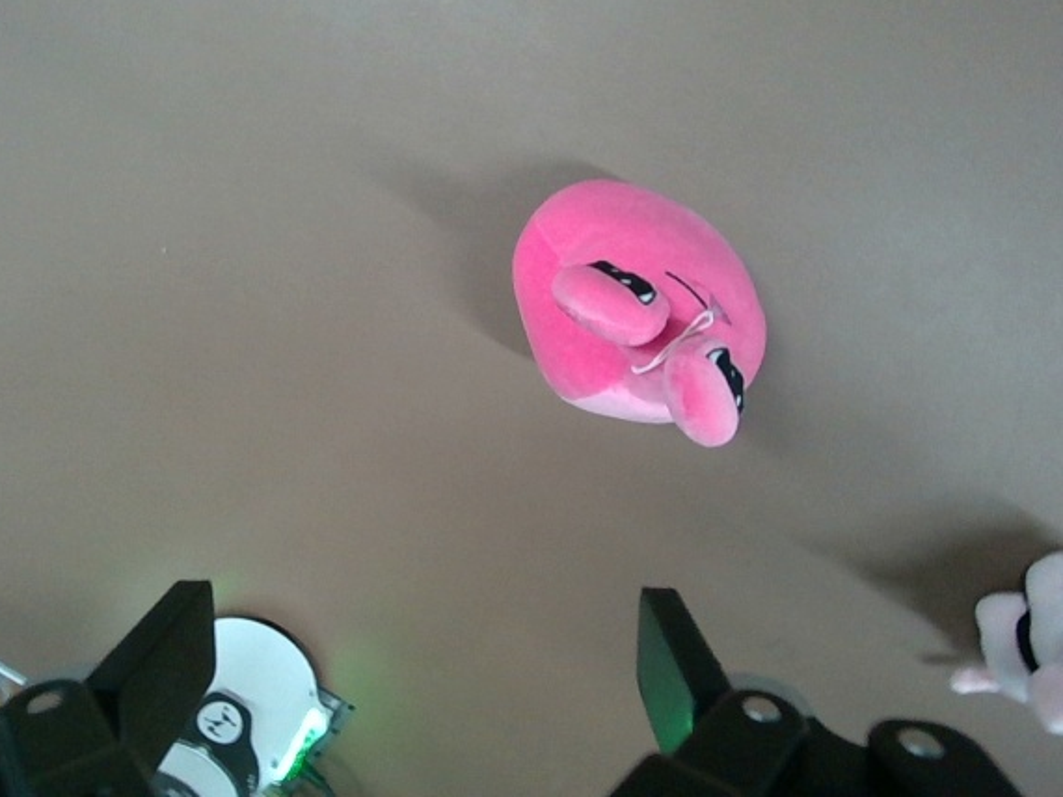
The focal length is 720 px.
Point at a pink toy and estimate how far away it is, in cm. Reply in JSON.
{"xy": [639, 304], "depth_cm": 36.9}
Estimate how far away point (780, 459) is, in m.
0.581
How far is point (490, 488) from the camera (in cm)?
62.6
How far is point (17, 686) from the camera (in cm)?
77.1
